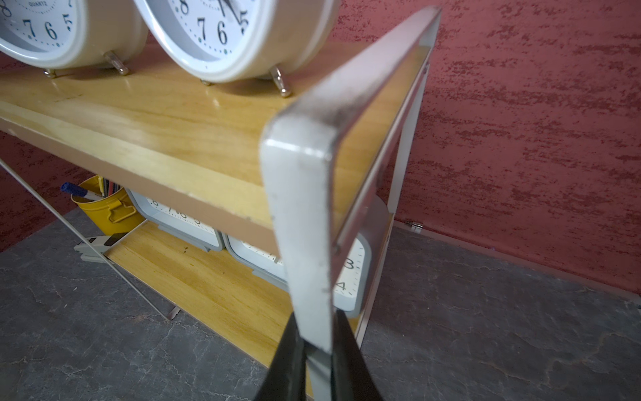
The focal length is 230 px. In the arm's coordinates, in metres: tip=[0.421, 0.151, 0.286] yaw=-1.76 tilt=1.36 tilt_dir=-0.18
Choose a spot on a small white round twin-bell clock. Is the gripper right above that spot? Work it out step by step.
Small white round twin-bell clock: pixel (54, 34)
Spot straight below the gripper: (318, 324)
Offset right in the picture: about -0.148 m
Offset up in the picture: about 0.112 m
Picture right, in the arm's axes = (cos(yaw), sin(yaw)) = (cos(-1.76), sin(-1.76)) = (-0.188, -0.982)
Picture up, in the arm's axes = (-sin(yaw), cos(yaw)) = (0.982, -0.188)
Move = offset right * picture right + offset up * picture up = -0.148 * (-0.188, -0.982) + 0.112 * (0.982, -0.188) = (0.138, 0.124) m
Target = tip + move = (0.421, 0.151) + (0.138, 0.124) = (0.559, 0.275) m
Length of the move = sqrt(0.138^2 + 0.124^2) = 0.186 m
Lined up (within 0.02 m)? 0.186 >= 0.02, so no
